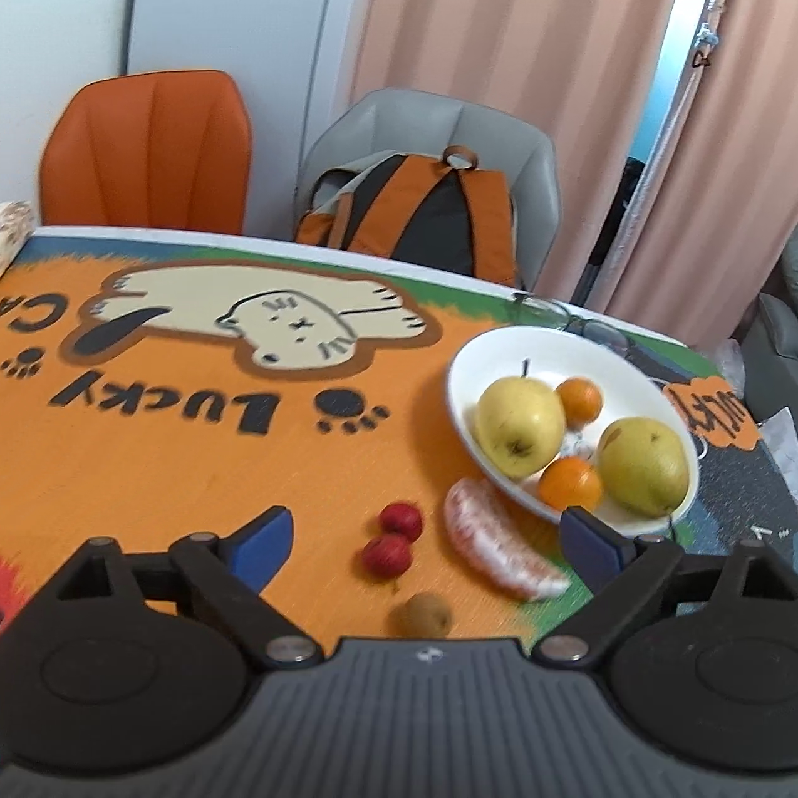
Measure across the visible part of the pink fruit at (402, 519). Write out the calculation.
Actual size ≈ 2.4 cm
Endpoints: (381, 511), (422, 527)
Apparent size = √((422 − 381)² + (527 − 511)²) = 44 px
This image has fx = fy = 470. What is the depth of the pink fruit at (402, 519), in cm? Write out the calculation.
Distance from the camera = focal length × actual size / apparent size = 470 × 2.4 / 44 = 25.6 cm
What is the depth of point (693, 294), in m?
1.677
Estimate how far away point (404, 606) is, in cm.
22.2
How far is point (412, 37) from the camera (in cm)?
110.1
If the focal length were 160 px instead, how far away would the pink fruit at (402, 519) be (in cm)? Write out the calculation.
Distance from the camera = focal length × actual size / apparent size = 160 × 2.4 / 44 = 8.7 cm
